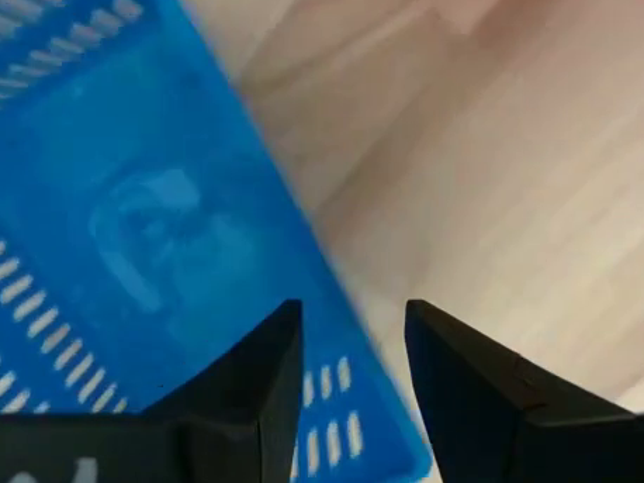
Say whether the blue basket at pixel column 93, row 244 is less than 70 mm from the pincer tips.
no
